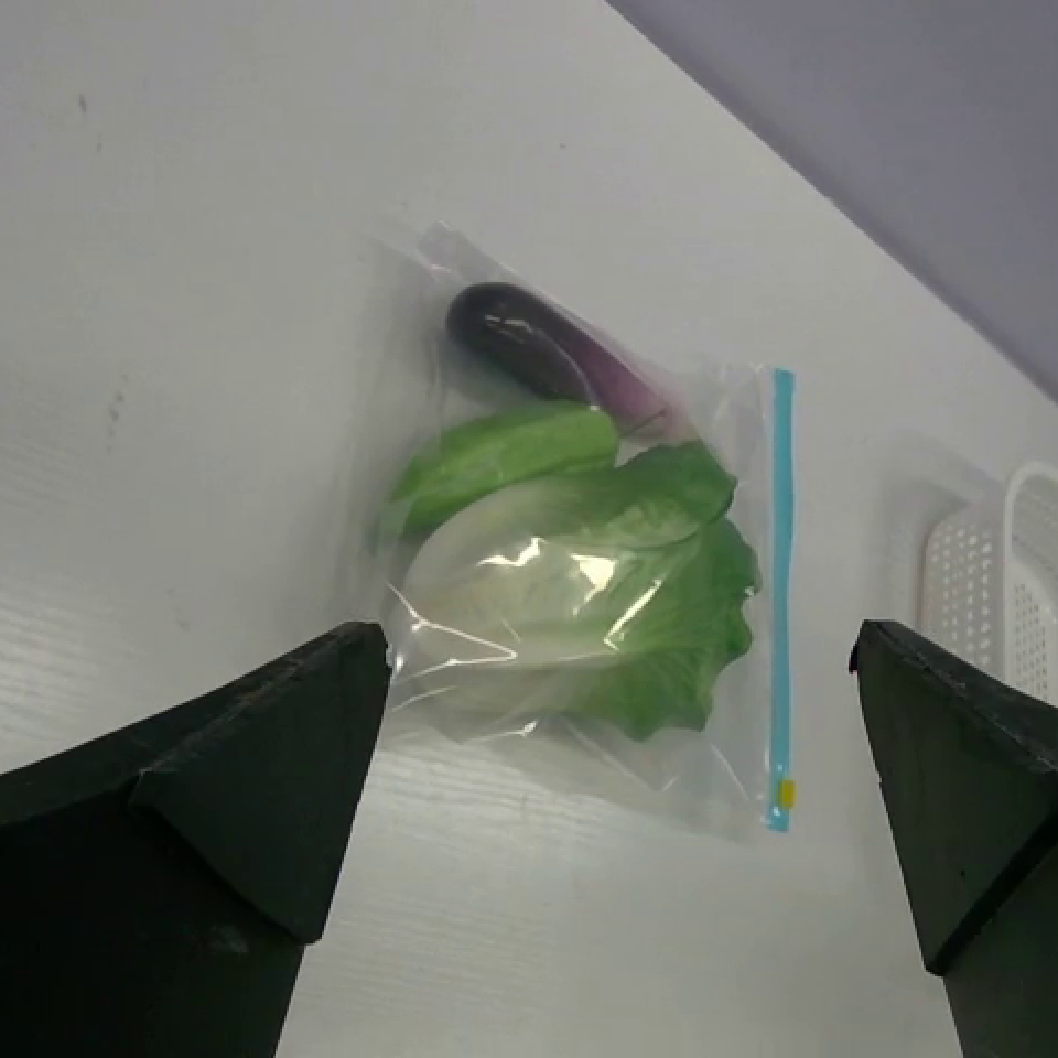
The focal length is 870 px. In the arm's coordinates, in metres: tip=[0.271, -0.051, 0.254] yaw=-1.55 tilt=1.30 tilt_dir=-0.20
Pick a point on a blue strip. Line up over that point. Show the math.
Blue strip: at (783, 474)
Going straight down, the gripper lands at: (250, 748)
Gap right in the image ≈ 0.297 m
Gap up in the image ≈ 0.189 m
Image right, in the arm's axes = (cos(yaw), sin(yaw)) = (cos(-1.55), sin(-1.55)) = (0.021, -1.000)
Image up, in the arm's axes = (-sin(yaw), cos(yaw)) = (1.000, 0.021)
Move = gap right * image right + gap up * image up = 0.297 * (0.021, -1.000) + 0.189 * (1.000, 0.021) = (0.195, -0.293) m
Goal = tip + move = (0.271, -0.051) + (0.195, -0.293) = (0.466, -0.344) m
Length of the move = sqrt(0.195^2 + (-0.293)^2) = 0.352 m
Already lined up (within 0.02 m)? 0.352 >= 0.02, so no
